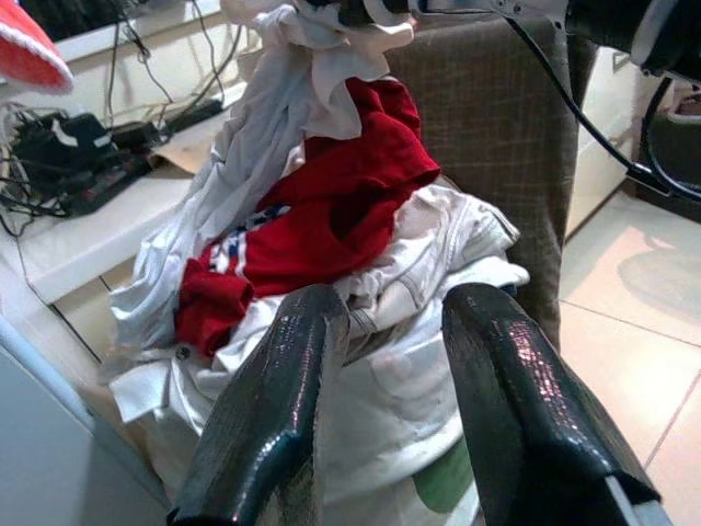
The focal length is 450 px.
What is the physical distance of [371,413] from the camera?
36.3 cm

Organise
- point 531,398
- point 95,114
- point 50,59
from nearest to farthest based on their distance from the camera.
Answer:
point 531,398 → point 50,59 → point 95,114

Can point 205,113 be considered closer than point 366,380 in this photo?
No

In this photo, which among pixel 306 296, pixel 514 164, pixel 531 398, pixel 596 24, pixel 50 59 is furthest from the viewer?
pixel 514 164

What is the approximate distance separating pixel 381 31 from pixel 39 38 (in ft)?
0.891

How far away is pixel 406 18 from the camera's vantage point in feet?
1.041

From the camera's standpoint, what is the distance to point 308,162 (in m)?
0.398

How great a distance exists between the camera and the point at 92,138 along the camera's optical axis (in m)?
0.790

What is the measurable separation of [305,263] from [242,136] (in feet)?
0.445

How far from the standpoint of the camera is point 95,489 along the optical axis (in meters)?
0.367

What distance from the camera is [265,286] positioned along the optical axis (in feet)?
1.139

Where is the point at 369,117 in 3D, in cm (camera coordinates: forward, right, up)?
(38.5, 1.2, 13.3)

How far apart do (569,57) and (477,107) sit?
0.103 m

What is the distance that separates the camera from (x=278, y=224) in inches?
14.69

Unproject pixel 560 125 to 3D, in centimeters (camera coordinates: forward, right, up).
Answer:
(43.7, 20.6, 14.5)

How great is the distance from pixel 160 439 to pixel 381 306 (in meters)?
0.209

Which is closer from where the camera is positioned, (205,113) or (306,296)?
(306,296)

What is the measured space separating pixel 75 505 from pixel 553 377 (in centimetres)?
43.0

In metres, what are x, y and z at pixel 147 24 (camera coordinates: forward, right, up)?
(0.892, -0.435, 0.508)

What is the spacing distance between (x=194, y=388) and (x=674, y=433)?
3.251 feet

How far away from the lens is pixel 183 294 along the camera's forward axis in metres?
0.335

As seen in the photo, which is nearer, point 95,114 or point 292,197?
point 292,197

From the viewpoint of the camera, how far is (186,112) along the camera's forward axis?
951 mm
